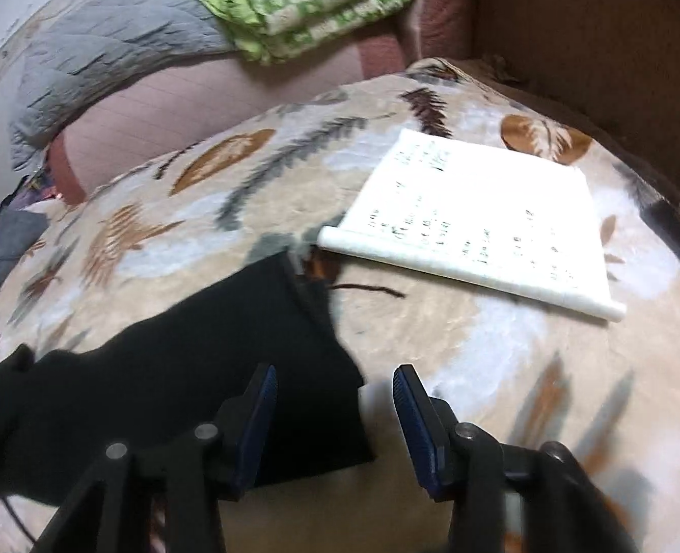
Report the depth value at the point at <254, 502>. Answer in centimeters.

The point at <254, 502> sits about 11.3 cm away.

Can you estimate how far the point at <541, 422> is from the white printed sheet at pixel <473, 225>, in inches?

Roughly 5.3 in.

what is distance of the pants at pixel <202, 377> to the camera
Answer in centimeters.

It's 14.2 cm away.

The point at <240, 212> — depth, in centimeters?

Around 27.2 cm.

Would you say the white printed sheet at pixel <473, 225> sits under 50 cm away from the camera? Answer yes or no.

Yes

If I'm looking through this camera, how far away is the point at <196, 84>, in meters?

Looks like 0.451 m.

